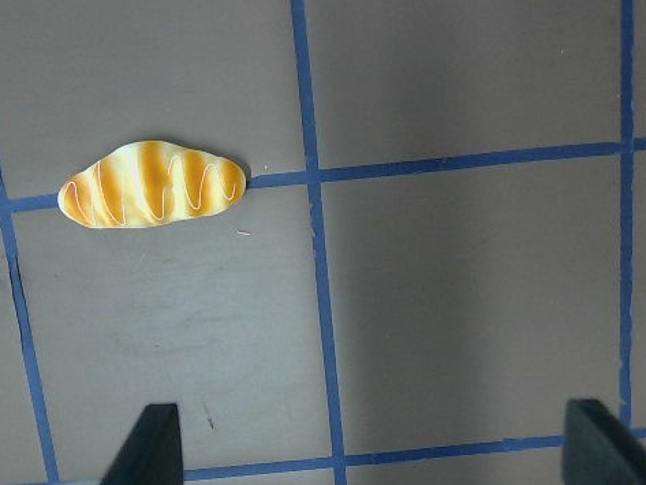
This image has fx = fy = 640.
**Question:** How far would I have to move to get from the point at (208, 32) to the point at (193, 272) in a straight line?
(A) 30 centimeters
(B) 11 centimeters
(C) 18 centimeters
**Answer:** C

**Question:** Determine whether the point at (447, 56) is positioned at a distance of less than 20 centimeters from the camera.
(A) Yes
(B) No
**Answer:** B

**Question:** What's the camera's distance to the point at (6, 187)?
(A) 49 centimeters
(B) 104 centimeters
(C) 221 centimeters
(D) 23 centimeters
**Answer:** A

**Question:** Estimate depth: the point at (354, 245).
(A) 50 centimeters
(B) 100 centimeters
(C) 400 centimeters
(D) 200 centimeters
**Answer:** A

